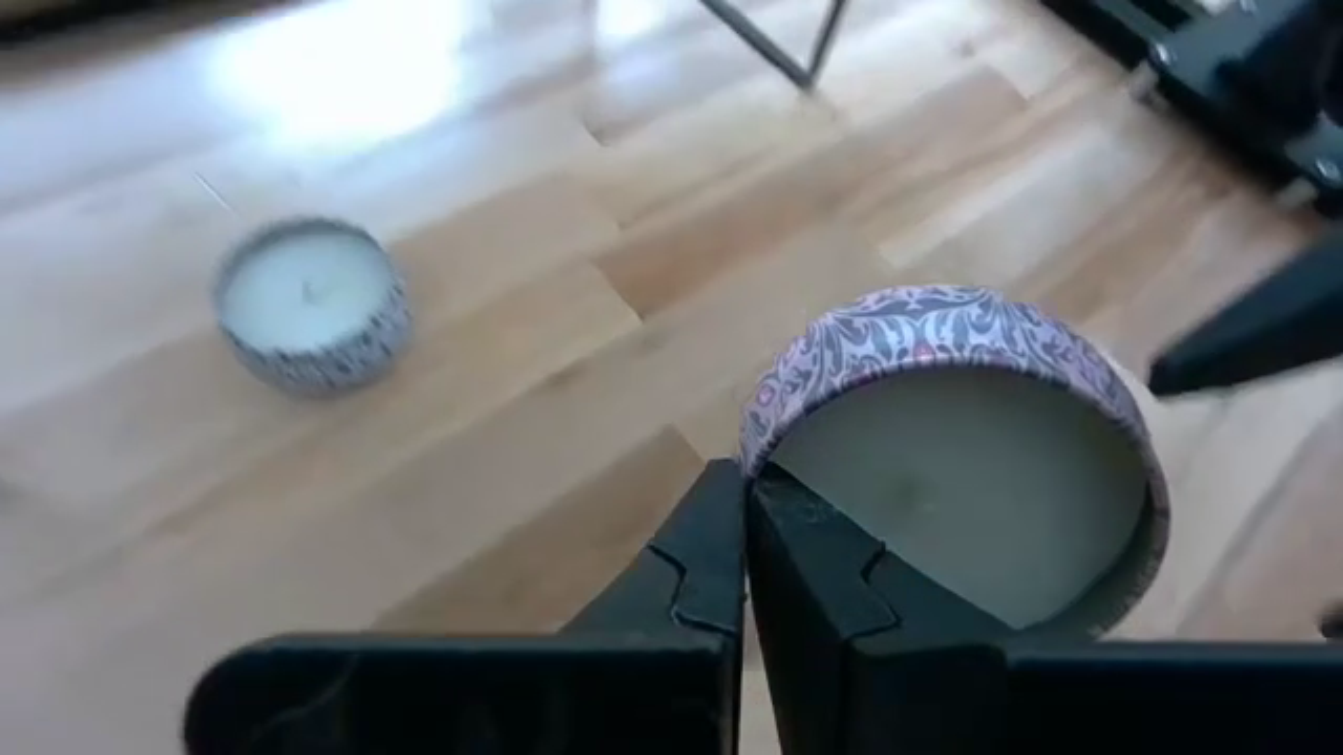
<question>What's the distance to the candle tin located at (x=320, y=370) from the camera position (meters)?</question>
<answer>0.231 meters.</answer>
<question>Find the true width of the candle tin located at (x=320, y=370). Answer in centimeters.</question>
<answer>5.8 centimeters.</answer>
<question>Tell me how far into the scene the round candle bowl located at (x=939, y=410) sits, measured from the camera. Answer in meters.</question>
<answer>0.105 meters.</answer>
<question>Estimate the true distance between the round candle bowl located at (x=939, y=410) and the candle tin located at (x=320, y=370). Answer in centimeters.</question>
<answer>20.6 centimeters.</answer>
